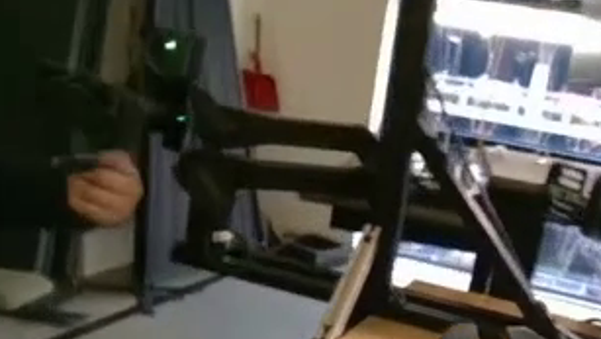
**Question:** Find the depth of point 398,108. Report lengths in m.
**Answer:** 0.727 meters

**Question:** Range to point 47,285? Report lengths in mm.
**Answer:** 1003 millimeters

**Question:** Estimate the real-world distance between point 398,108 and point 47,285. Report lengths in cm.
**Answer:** 59.6 centimeters

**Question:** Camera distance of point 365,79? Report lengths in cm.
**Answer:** 372.0 centimeters

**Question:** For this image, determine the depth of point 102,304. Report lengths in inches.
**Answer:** 119.7 inches

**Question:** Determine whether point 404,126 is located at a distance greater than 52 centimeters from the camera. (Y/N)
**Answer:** Y

